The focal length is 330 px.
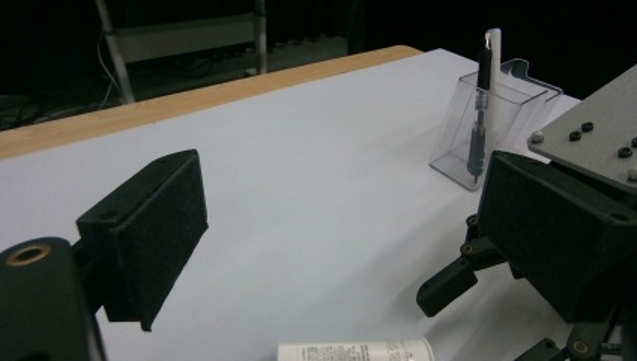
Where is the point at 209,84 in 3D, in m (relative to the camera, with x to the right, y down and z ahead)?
(-0.654, -0.575, 1.953)

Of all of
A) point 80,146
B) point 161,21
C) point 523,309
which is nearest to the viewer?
point 523,309

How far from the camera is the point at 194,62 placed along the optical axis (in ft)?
7.143

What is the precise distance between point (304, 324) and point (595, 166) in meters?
0.185

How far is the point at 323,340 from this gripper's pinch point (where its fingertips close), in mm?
145

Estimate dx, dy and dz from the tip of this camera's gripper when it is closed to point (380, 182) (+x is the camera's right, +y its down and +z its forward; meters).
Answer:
(0.056, 0.000, 0.232)

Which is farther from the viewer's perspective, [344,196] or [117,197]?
[344,196]

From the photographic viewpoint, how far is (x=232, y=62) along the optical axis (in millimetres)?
2243

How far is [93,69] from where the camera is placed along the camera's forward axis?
61.94 inches

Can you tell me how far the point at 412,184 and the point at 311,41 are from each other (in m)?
2.629

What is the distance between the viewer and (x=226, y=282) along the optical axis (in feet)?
0.791

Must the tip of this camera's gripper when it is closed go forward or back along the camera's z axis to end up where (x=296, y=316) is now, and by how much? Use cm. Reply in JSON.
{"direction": "forward", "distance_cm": 11.4}

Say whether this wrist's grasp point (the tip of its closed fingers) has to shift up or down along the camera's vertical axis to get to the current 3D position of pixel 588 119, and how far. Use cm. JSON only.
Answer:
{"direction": "up", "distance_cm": 3.1}

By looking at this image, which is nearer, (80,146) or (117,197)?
(117,197)

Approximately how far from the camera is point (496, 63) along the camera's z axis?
1.056ft

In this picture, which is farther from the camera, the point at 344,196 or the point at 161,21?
the point at 161,21

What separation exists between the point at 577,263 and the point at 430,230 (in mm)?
235

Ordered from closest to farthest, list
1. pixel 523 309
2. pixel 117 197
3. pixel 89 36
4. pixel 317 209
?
pixel 117 197
pixel 523 309
pixel 317 209
pixel 89 36

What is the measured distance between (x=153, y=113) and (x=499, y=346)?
1.514 feet

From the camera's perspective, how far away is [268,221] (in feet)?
0.952

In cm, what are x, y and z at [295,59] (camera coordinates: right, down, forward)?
(-16.9, -88.0, 236.3)

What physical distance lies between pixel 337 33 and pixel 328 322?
2929mm

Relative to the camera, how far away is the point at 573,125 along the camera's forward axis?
15.6 centimetres

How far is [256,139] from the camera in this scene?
38.8 cm

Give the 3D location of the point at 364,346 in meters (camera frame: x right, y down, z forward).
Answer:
(0.027, 0.098, 0.192)

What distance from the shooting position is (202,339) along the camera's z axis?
0.208m

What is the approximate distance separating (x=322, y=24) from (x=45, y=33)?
1865 mm
